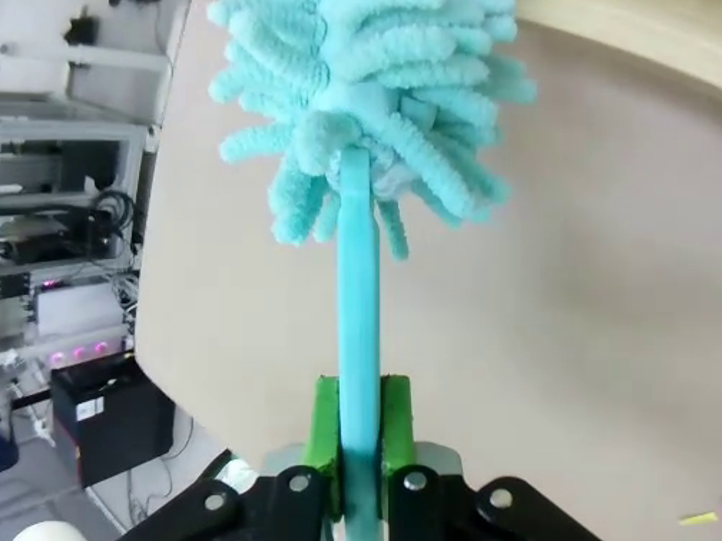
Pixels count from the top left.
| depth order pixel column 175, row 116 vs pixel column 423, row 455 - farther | pixel column 175, row 116 |
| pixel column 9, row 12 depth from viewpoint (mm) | 2223 |
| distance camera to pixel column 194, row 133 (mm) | 484 |
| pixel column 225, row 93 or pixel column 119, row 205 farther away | pixel column 119, row 205 |
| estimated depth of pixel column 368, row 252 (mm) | 123 |
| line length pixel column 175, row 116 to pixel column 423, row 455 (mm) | 475 |
